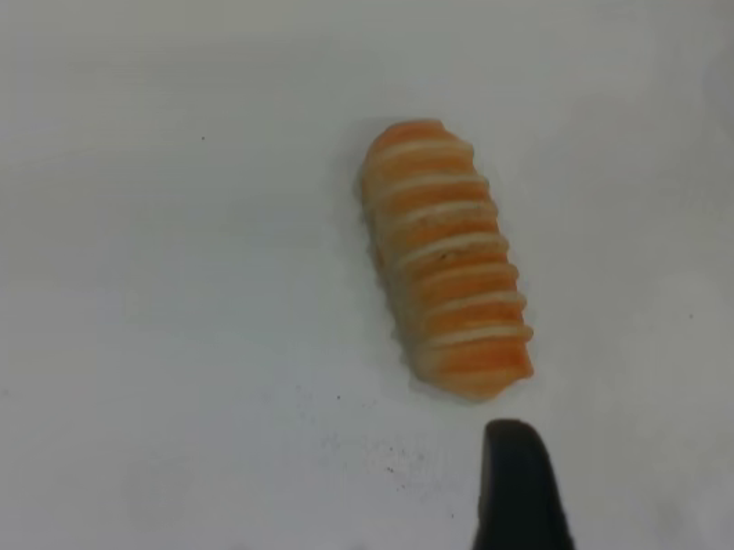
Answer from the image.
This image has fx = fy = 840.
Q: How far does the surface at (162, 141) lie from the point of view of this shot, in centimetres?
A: 40.9 centimetres
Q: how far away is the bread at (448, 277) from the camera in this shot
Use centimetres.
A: 35.8 centimetres
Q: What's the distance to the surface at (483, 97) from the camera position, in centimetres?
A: 44.6 centimetres
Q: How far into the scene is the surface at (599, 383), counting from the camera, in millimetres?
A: 388 millimetres
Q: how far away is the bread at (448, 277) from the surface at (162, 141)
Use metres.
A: 0.156 metres
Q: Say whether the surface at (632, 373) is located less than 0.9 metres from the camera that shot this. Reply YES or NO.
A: YES
